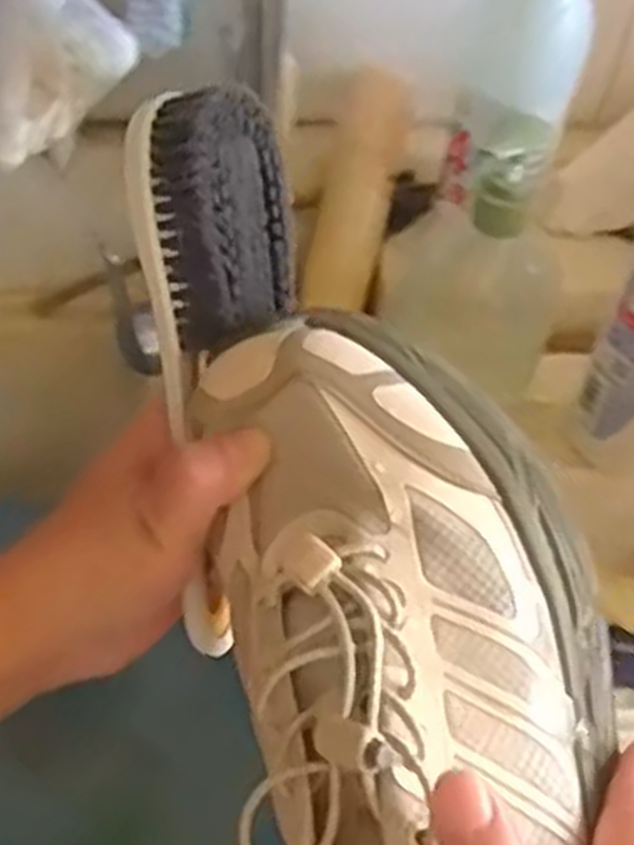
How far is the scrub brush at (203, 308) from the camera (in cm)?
33.8
